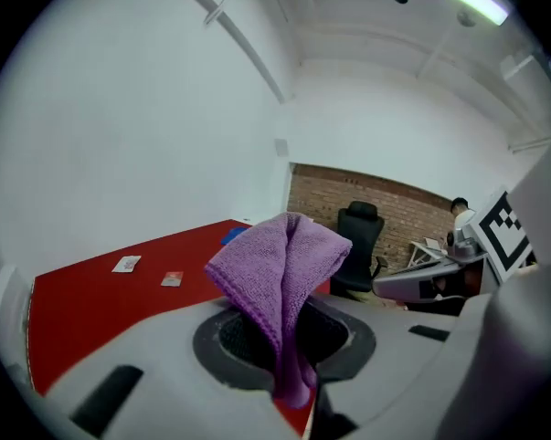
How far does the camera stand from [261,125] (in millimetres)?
1183

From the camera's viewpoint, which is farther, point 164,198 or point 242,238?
point 164,198

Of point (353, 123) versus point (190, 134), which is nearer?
point (190, 134)

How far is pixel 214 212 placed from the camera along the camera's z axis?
3.023ft

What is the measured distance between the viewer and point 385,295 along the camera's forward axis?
118 millimetres

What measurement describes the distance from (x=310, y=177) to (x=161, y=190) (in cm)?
165.6

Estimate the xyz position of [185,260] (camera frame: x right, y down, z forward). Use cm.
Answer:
(-35.2, 15.8, 47.8)

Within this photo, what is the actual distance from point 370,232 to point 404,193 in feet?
2.677

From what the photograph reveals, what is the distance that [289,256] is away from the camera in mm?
100

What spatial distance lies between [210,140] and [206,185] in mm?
285

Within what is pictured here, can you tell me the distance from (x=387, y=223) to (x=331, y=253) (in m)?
2.070

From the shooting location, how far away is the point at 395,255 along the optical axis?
1562 millimetres

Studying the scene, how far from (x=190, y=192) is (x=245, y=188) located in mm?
556

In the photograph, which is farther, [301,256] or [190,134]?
[190,134]

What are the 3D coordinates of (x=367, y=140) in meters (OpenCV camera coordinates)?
(1.090, -0.959, 1.318)

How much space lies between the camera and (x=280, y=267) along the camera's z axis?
0.295 feet

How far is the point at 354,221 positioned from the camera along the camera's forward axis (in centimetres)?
142.3

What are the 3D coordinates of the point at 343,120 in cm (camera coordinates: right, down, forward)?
(82.0, -123.6, 137.1)

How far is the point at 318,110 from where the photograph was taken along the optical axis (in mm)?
1449

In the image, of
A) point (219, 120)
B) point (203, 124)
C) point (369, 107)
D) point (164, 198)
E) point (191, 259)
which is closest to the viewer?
point (191, 259)

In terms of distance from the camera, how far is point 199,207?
0.795 meters

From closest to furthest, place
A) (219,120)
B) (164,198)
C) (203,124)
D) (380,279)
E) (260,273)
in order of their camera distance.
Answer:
(260,273) < (380,279) < (164,198) < (203,124) < (219,120)

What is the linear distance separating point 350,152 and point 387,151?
470 millimetres
